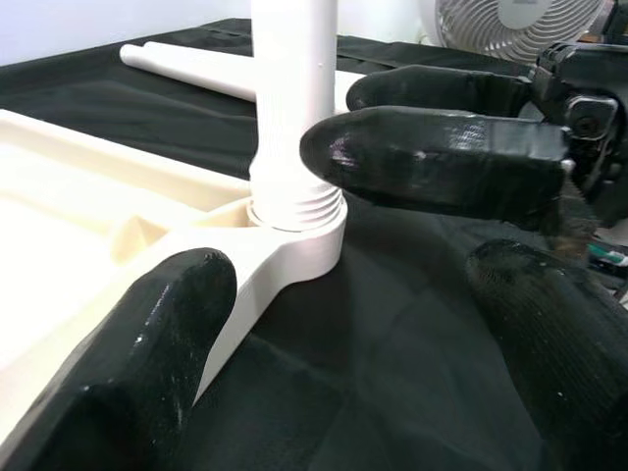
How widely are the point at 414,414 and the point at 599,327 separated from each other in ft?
0.38

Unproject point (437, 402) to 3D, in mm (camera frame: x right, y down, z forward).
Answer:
(49, 69, 162)

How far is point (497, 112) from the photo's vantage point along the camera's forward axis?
0.549 ft

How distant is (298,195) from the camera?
17.5 centimetres

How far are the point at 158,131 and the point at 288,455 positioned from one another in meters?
0.29

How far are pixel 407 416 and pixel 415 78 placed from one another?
0.454ft

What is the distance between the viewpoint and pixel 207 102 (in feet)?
1.30

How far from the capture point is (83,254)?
212 mm

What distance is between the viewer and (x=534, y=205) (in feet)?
0.33

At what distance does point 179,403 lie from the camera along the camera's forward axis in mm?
68

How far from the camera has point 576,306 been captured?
65mm

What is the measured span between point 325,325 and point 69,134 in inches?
8.25

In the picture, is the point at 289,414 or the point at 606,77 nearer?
the point at 606,77

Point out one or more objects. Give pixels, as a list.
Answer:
- fan (529, 21)

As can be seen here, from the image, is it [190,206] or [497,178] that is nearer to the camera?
[497,178]

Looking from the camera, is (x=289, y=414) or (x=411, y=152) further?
(x=289, y=414)

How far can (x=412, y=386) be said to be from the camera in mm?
169

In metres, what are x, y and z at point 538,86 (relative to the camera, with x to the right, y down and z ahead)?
(0.077, -0.051, 0.139)
